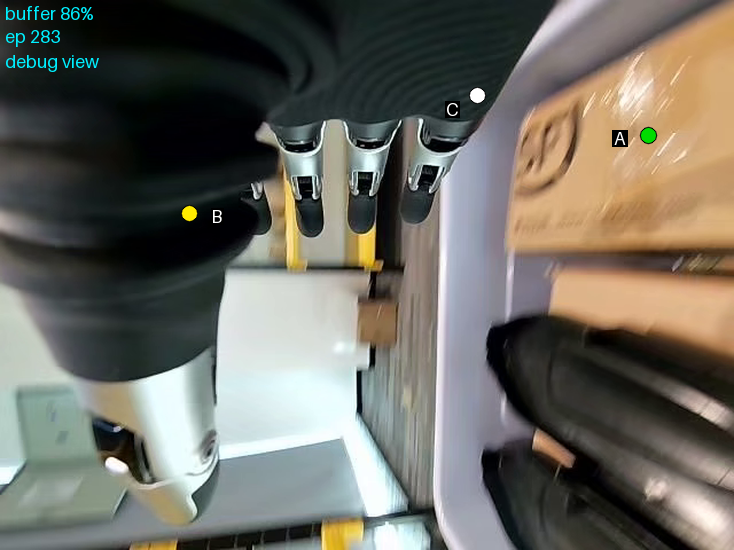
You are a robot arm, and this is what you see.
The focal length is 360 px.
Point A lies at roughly 243 millimeters from the camera.
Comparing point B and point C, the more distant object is point C.
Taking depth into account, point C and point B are 66 millimeters apart.
